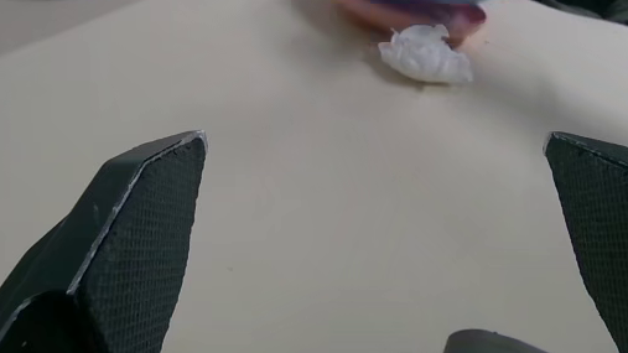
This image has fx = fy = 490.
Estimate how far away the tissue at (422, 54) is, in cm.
43.7
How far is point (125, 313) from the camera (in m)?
0.066
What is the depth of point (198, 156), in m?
0.098
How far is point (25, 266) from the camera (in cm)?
6.0
